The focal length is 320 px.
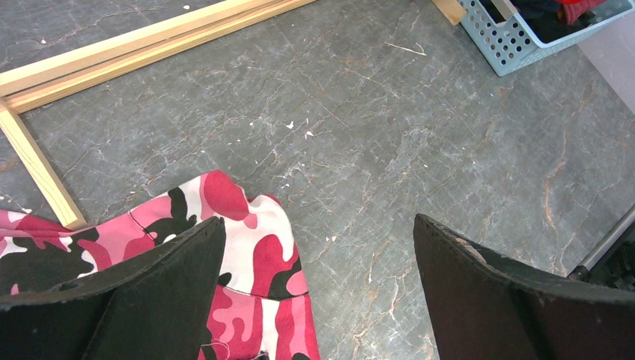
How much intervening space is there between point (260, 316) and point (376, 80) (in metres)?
0.334

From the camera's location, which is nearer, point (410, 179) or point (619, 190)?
point (410, 179)

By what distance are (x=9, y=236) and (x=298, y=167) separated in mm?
258

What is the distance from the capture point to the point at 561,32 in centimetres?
50.7

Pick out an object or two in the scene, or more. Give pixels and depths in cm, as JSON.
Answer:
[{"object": "pink camouflage cloth", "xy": [239, 225], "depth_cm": 30.1}]

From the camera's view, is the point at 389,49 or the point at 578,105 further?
the point at 578,105

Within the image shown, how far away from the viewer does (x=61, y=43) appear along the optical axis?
0.349m

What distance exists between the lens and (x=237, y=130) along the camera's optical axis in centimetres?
37.1

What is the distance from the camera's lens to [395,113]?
44.1 centimetres

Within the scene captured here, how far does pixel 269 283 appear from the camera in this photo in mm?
293

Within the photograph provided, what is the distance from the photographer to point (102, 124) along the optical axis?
0.333 m

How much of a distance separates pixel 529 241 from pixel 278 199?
34.1 centimetres

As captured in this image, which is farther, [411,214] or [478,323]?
[411,214]

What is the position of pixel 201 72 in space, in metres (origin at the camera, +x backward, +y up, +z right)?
(-0.382, 0.129, -0.144)

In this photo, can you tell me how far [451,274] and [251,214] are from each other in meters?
0.227

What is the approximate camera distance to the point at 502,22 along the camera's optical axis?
0.478 metres

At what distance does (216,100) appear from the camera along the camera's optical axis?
376 mm

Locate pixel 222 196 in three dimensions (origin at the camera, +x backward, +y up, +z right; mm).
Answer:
(-289, -14, -89)
